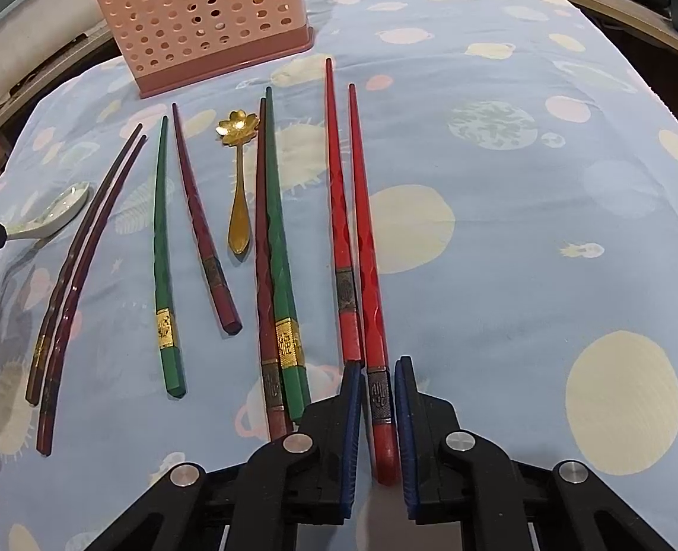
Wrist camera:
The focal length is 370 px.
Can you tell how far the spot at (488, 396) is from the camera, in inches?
About 4.4in.

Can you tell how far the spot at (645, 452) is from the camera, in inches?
About 3.3in.

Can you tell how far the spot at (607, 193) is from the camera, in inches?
About 5.6in.

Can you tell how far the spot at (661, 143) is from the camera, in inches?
About 6.1in.

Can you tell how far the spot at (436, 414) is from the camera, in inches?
About 3.4in.

